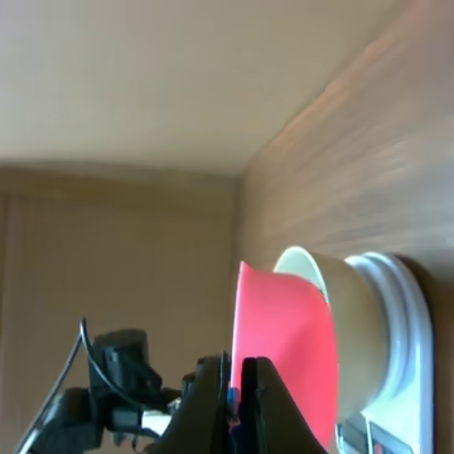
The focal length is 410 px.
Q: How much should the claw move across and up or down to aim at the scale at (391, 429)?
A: 13.0 centimeters to the right; 23.6 centimeters down
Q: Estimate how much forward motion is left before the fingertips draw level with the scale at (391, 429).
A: roughly 17.7 centimeters
